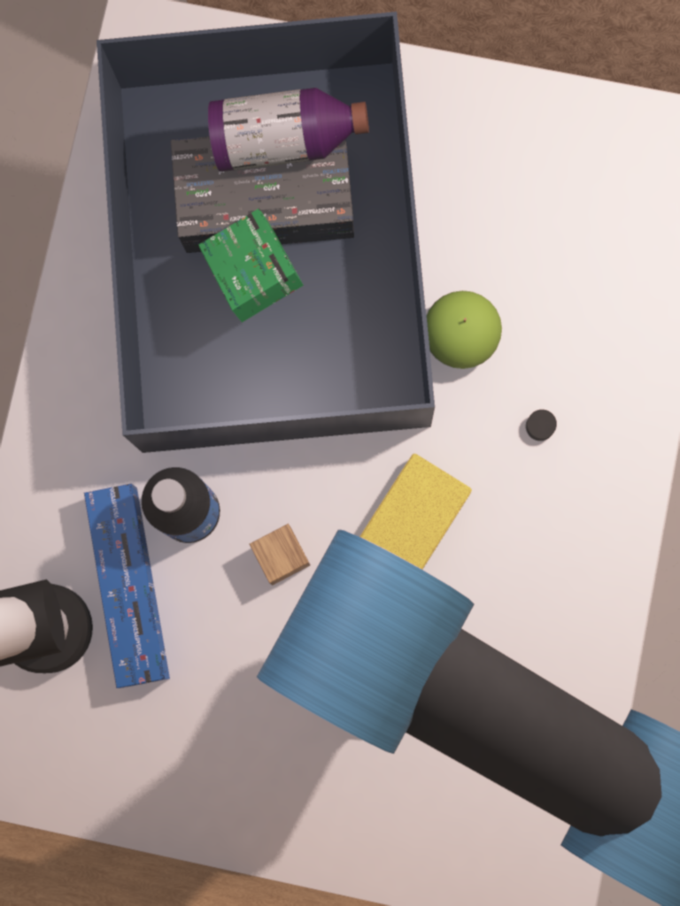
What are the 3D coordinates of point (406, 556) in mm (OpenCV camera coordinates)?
(67, 104, 1485)

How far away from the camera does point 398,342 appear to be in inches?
60.81

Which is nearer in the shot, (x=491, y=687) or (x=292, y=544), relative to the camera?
(x=491, y=687)

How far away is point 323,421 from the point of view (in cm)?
144.2

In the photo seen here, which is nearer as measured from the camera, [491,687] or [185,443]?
[491,687]

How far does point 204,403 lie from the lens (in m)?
1.541

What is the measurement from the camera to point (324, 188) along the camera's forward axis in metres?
1.501

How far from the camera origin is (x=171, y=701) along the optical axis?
4.927 ft

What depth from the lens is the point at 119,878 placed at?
51.44 inches

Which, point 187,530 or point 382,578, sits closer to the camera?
point 382,578

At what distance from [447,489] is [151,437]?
0.983 feet

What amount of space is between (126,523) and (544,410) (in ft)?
1.442

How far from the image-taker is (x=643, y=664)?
242.8cm

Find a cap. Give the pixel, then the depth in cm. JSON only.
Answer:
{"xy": [541, 425], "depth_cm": 151.2}

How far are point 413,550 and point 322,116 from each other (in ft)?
1.429

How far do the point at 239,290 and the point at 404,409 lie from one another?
7.83 inches

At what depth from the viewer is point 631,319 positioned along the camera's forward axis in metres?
1.544

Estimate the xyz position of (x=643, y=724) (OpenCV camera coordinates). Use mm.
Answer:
(220, 197, 1078)
